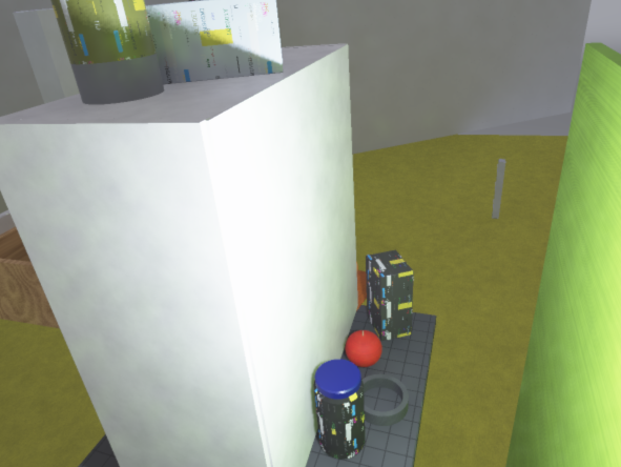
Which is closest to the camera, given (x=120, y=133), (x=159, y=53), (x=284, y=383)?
(x=120, y=133)

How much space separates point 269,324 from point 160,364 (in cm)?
13.4

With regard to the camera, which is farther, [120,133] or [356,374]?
[356,374]

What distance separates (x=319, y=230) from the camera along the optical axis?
0.699 meters

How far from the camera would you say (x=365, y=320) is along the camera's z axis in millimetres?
1013

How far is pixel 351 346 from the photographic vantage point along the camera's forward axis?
2.834ft

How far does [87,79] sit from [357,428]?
0.594 metres

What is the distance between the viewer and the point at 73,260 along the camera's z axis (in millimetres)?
476

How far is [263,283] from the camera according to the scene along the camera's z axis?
492mm

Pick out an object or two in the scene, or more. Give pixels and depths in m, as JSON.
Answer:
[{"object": "box", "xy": [389, 295], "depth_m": 0.897}, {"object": "jar", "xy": [339, 408], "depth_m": 0.658}]

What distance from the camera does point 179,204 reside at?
1.310ft

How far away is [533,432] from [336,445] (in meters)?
0.397

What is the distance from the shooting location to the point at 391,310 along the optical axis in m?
0.916

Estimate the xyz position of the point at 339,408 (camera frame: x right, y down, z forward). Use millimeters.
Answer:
(43, 256, 658)

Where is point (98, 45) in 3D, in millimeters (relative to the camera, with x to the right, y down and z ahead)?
(-208, -184, 439)

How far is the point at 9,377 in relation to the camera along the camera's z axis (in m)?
2.164

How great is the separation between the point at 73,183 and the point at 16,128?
0.225ft

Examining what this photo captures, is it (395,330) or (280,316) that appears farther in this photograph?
(395,330)
